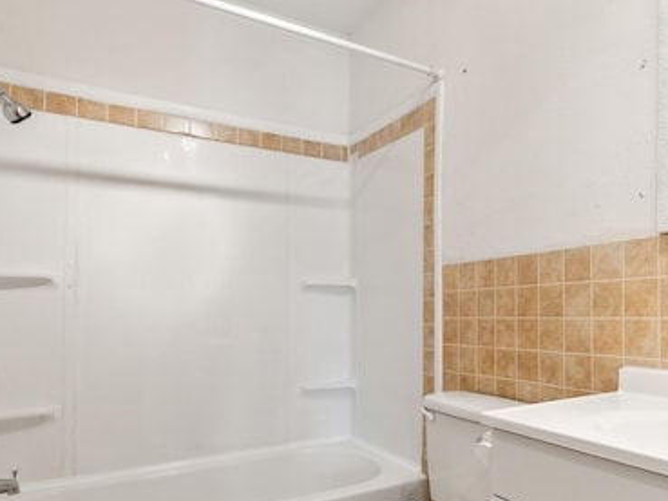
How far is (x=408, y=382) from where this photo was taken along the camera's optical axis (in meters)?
2.04

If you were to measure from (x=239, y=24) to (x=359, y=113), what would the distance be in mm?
655

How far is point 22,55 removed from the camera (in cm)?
221

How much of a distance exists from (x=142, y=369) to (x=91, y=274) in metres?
0.43

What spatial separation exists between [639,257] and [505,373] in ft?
1.91

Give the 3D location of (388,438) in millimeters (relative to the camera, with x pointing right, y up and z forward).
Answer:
(253, -861, 2158)

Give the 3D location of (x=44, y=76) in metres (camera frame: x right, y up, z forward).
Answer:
(-1.07, 0.65, 2.22)

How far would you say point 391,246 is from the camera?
2234 mm

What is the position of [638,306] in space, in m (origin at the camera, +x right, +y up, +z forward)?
(0.75, -0.14, 1.10)

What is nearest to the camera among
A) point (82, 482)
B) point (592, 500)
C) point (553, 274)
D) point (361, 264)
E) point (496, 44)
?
point (592, 500)

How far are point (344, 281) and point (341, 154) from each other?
66 cm

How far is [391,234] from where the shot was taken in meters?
2.24

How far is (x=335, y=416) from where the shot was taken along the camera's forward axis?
247 centimetres

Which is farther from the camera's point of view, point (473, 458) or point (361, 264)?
point (361, 264)

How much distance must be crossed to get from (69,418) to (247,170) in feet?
4.12

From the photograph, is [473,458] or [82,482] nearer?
[473,458]

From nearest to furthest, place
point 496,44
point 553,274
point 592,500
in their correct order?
1. point 592,500
2. point 553,274
3. point 496,44

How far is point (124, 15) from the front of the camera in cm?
235

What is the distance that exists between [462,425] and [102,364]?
4.92ft

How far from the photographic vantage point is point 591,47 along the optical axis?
1302 mm

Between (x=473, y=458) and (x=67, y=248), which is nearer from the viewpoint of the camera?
(x=473, y=458)

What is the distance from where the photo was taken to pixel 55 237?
216 cm

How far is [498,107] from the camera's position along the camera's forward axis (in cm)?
163
